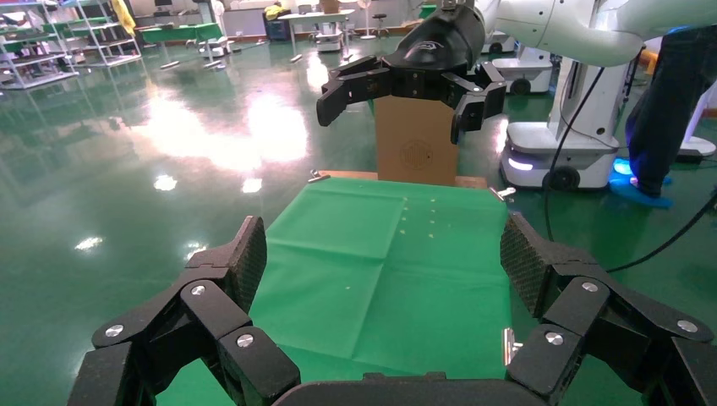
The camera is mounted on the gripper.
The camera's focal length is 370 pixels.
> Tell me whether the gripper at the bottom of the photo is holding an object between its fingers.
No, there is nothing held between its fingers.
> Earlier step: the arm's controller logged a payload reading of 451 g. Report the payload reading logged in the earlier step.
451 g
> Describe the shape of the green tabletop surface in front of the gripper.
It is a flat rectangle.
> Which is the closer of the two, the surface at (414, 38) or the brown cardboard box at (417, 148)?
The surface at (414, 38) is nearer.
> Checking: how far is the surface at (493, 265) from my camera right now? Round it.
Roughly 83 centimeters from the viewpoint.
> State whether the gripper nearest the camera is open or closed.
It is open.
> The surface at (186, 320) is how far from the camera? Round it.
The depth is 10 centimeters.
